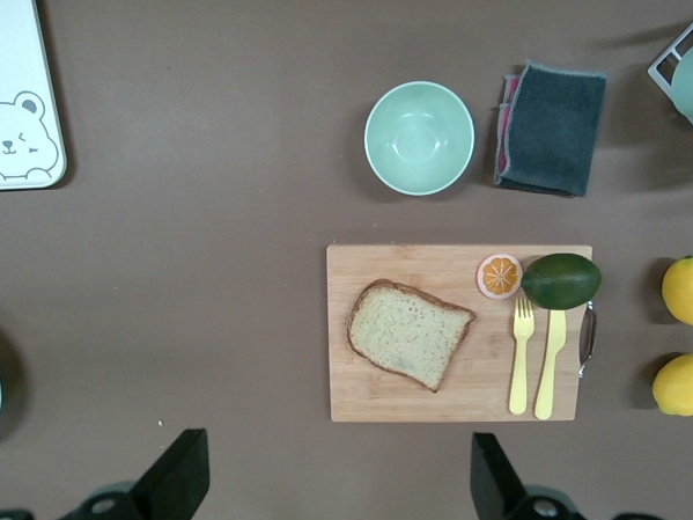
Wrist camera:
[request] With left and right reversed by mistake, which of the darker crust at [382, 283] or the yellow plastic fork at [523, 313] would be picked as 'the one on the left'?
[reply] the yellow plastic fork
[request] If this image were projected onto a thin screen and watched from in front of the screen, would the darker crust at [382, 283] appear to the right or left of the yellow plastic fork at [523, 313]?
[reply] left
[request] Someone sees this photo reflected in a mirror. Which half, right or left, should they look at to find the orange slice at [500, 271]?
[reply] left
